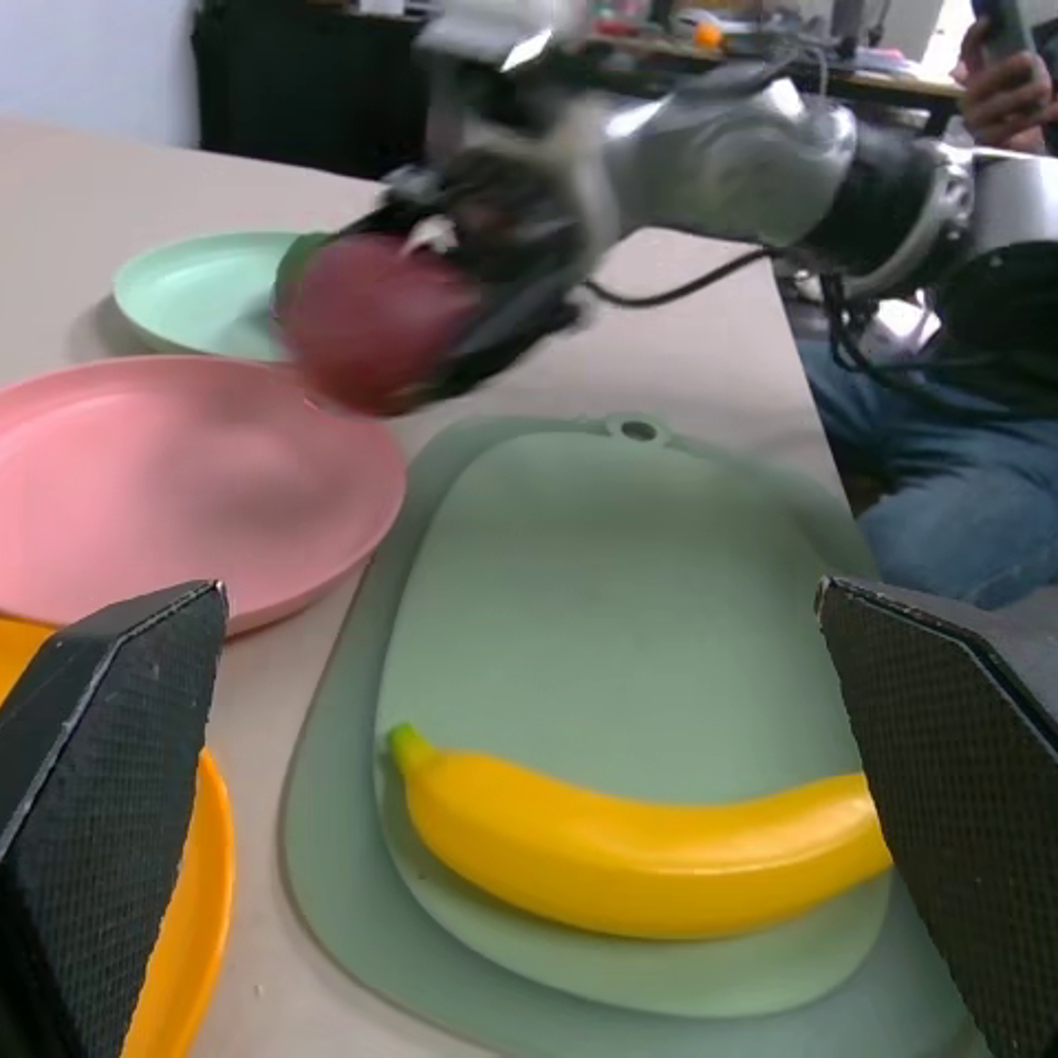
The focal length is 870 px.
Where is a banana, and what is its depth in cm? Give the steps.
Pixel: (589, 860)
Opposite edges: (413, 820), (882, 870)
Size in the image = √((882 − 413)² + (870 − 820)²) = 472 px
Actual size ≈ 13.3 cm
Depth = focal length × actual size ÷ size in the image = 870 × 13.3 ÷ 472 = 24.5 cm
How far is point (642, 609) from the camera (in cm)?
34.0
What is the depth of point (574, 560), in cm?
35.9
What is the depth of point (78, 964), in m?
0.064
